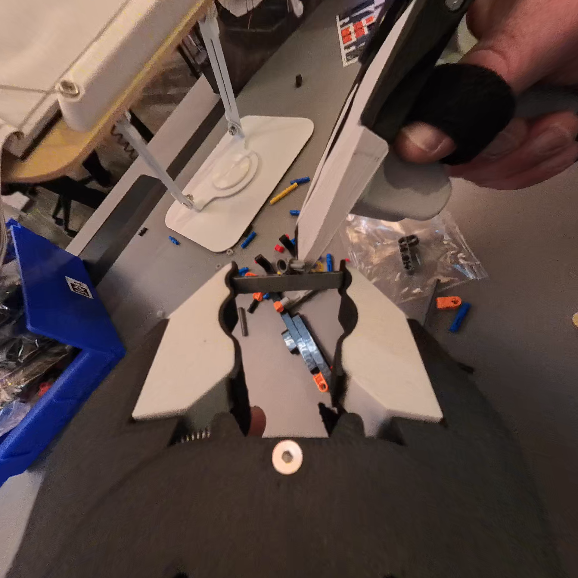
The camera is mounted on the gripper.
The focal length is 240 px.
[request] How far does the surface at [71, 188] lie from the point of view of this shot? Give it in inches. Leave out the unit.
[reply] 68.8
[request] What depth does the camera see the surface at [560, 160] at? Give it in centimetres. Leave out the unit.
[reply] 11.3
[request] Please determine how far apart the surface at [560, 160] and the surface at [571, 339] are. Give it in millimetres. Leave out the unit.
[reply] 112
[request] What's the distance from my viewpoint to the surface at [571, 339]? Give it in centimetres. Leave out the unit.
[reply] 15.2
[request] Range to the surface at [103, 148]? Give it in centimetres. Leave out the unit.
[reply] 263.2
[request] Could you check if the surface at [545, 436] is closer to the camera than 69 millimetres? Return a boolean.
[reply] False
